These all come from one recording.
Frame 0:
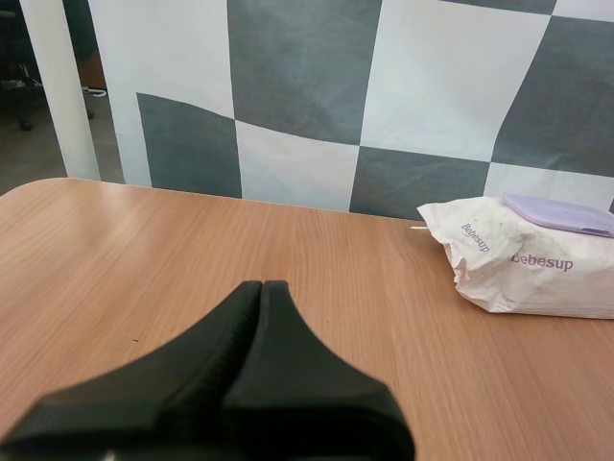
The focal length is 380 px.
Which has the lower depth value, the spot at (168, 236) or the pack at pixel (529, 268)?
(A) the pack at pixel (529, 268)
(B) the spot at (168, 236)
A
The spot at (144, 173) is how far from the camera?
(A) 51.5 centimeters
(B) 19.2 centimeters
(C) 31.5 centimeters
A
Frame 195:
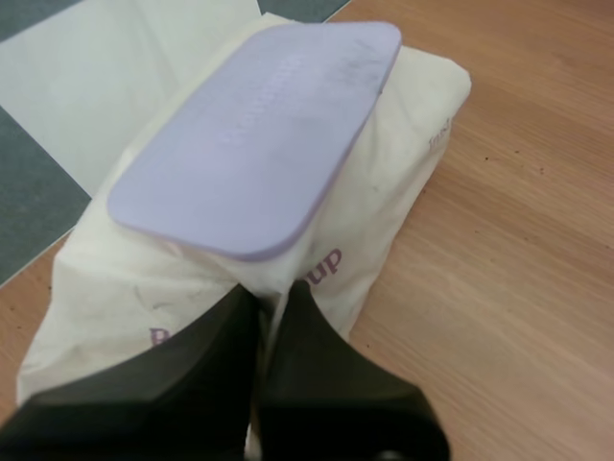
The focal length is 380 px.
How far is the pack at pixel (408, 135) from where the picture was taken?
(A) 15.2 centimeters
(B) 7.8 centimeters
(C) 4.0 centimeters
A
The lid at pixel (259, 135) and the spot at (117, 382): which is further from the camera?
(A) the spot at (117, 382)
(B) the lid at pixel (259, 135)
B
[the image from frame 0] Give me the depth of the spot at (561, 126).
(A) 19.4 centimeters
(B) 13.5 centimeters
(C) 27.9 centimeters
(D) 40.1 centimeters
D
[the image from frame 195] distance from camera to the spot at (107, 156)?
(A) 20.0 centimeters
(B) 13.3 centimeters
A
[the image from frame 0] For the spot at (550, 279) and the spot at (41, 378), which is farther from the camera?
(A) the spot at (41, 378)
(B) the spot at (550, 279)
B
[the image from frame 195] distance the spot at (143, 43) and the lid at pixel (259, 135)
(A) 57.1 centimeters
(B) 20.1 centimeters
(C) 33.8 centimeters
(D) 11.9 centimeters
D
